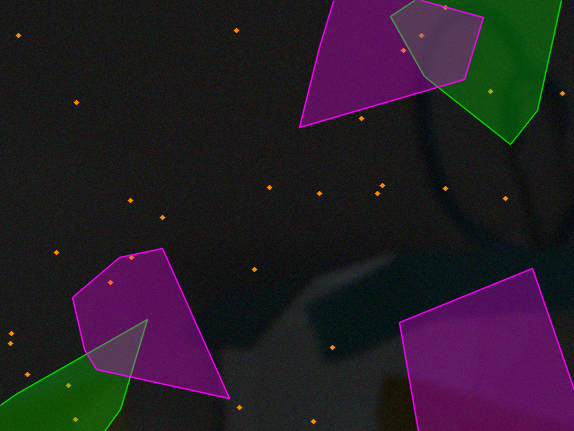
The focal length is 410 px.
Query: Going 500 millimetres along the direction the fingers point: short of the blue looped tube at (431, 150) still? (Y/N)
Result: N
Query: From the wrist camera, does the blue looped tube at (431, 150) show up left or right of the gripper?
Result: The answer is right.
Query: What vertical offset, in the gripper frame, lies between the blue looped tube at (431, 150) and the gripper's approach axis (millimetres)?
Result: Around 5 millimetres up, I think.
